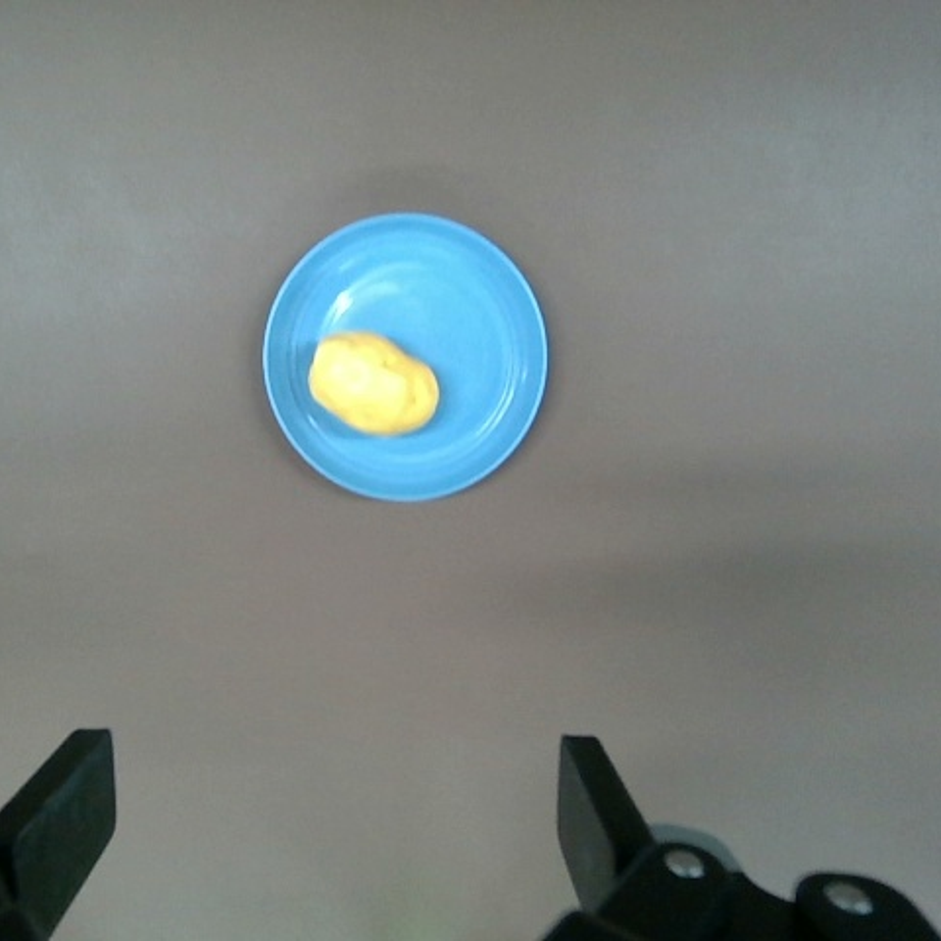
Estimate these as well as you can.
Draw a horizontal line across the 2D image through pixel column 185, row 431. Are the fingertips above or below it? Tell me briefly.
In the 2D image, the fingertips are below pixel column 185, row 431.
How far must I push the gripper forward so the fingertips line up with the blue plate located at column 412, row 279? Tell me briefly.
About 0.397 meters along the axis.
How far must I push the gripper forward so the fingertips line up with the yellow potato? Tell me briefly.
About 0.354 meters along the axis.
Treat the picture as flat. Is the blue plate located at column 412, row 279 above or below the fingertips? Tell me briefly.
The blue plate located at column 412, row 279 appears above the fingertips in the picture.
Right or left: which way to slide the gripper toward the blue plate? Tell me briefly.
Should be right.
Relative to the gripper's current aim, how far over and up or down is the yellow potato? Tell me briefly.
That's 0.009 meters right and 0.073 meters up.
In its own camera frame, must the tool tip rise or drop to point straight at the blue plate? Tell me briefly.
Needs to go up.
